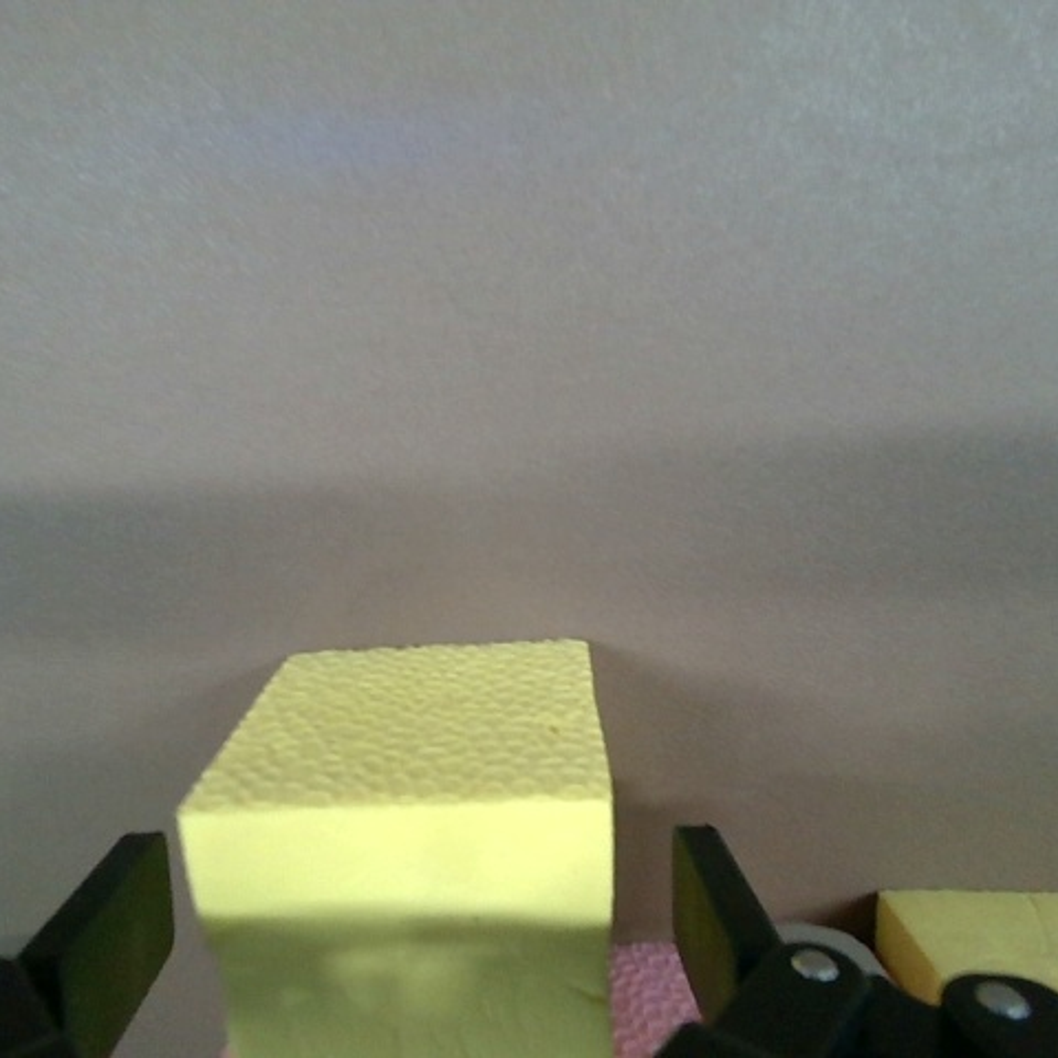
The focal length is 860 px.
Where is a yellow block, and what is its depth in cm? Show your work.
Location: (400, 825)
Edge pixels: (184, 849), (611, 849)
Span in pixels = 611 - 184 = 427 px
Actual span ≈ 5.8 cm
Distance from the camera = focal length × actual span / span in pixels = 860 × 5.8 / 427 = 11.7 cm
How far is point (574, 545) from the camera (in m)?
0.165
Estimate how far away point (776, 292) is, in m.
0.152
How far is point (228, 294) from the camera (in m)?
0.159
